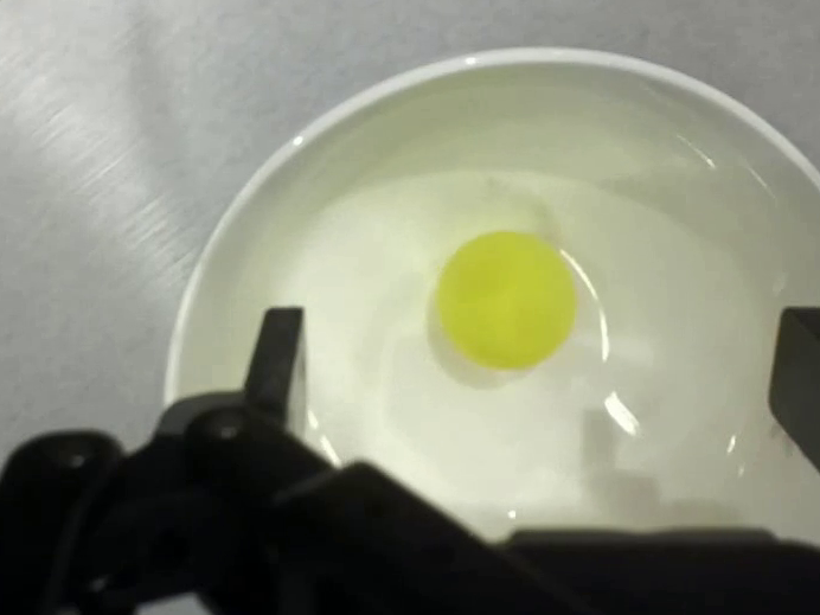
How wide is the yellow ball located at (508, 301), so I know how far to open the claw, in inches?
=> 1.6 inches
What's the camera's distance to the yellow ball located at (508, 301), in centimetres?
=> 24.6 centimetres
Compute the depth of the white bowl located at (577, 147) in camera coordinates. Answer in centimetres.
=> 23.6 centimetres
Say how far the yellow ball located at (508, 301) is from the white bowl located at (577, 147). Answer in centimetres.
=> 4.7 centimetres
